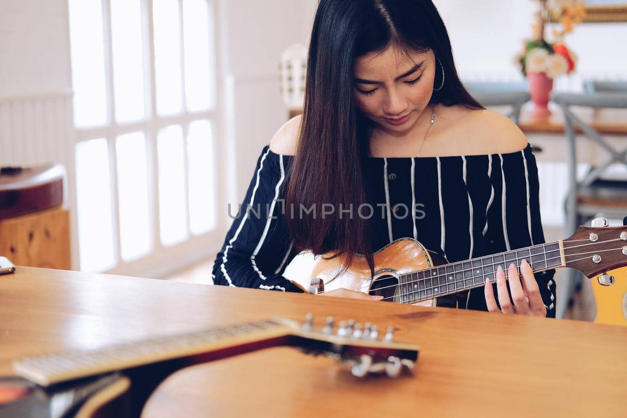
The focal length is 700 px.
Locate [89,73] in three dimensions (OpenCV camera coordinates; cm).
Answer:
(-95, -57, 299)

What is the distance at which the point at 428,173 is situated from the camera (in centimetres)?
135

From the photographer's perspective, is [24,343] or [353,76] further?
[353,76]

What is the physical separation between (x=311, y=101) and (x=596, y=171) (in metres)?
1.98

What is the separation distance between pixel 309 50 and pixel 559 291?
2.39 m

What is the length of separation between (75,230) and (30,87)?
595 millimetres

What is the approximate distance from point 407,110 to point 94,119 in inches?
83.6

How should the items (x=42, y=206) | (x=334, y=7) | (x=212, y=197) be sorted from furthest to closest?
(x=212, y=197) > (x=42, y=206) > (x=334, y=7)

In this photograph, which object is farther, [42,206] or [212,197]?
[212,197]

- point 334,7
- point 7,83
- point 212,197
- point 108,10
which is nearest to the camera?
point 334,7

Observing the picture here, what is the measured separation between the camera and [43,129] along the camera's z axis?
270 cm

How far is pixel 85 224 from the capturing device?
300 centimetres

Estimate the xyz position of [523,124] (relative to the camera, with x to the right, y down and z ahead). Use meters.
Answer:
(0.91, -0.37, 3.04)

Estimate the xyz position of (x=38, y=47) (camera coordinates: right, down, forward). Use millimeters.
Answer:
(-1014, -594, 2613)

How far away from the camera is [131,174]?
10.8 ft

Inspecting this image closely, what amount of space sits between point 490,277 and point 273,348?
528 mm

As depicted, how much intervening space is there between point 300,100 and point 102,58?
1040mm

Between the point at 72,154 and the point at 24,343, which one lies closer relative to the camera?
the point at 24,343

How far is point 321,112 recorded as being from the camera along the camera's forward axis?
4.24ft

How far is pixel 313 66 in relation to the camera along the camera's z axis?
129 cm

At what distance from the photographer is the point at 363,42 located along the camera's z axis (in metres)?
1.21

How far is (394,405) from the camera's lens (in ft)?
1.90

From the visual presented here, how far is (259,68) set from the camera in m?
4.21
